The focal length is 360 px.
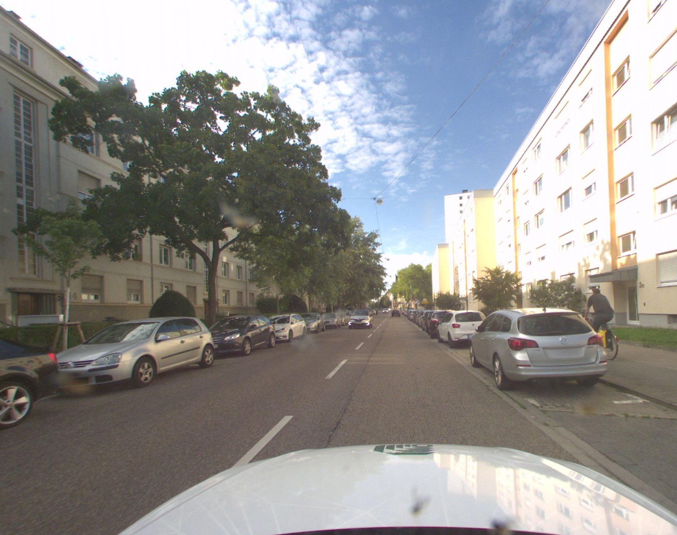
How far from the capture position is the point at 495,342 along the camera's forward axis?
578cm

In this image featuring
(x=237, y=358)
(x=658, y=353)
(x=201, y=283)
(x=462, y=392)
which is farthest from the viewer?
(x=201, y=283)

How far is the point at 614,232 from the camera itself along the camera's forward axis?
1678 cm

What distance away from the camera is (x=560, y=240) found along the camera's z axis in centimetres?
2352

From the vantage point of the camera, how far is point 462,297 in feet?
197

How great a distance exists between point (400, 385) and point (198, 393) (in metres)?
3.75

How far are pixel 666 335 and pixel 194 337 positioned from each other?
14491mm

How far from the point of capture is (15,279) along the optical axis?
2050cm

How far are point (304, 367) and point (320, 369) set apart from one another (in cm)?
61

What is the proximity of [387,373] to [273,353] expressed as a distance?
590 cm

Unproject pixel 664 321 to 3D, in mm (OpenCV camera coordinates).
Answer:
(13419, 2111, 12730)

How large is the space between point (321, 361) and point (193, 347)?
3.35 meters

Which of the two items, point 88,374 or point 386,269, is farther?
point 386,269

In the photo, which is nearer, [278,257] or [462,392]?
[462,392]

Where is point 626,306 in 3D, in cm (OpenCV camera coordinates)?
(1463, 183, 1616)

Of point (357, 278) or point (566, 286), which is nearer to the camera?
point (566, 286)

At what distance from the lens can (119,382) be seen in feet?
25.8

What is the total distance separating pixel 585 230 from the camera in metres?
19.8

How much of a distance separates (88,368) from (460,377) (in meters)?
7.32

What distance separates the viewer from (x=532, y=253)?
29211 millimetres

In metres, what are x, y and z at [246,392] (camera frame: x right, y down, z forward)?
(-1.66, 2.31, 6.89)

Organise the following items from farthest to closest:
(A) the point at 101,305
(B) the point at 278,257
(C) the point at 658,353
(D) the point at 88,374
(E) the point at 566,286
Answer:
1. (B) the point at 278,257
2. (A) the point at 101,305
3. (E) the point at 566,286
4. (C) the point at 658,353
5. (D) the point at 88,374

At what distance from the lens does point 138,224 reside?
18.6 meters
